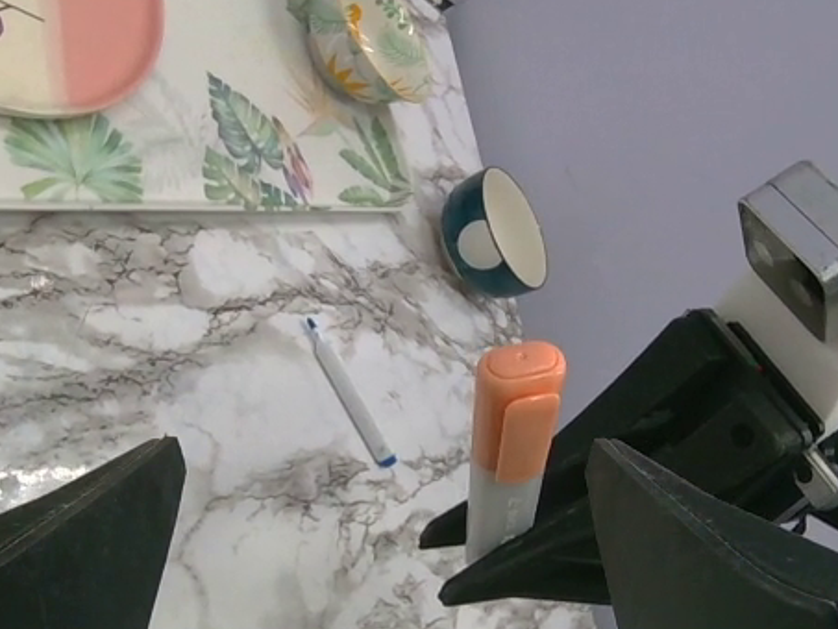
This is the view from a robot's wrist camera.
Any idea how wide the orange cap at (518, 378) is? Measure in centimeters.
It's about 2.2 cm across.
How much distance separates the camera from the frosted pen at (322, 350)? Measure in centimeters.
Close to 46.3 cm.
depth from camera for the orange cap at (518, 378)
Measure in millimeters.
Somewhere near 180 mm.
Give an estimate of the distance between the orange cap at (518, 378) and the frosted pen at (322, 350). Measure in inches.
Best guess: 11.7 in.
